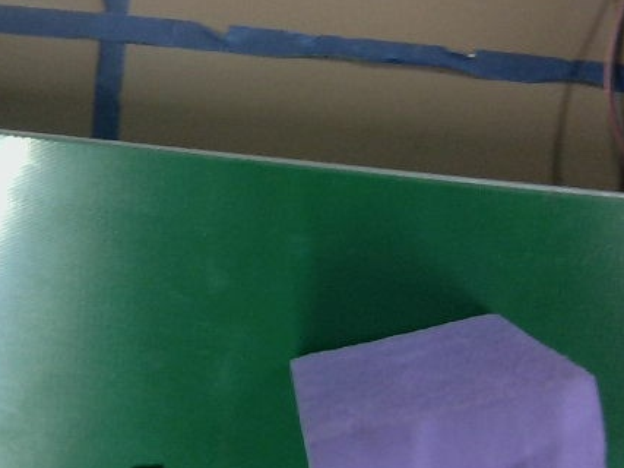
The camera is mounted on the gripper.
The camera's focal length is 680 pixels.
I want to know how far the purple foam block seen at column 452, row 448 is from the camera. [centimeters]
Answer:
The purple foam block seen at column 452, row 448 sits about 14.4 centimeters away.
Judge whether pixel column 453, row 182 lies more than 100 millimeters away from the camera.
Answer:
Yes.
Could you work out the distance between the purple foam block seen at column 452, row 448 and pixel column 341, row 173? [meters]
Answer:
It's about 0.077 meters.
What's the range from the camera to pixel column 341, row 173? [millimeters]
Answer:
It's roughly 184 millimeters from the lens.
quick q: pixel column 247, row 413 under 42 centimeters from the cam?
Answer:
Yes.
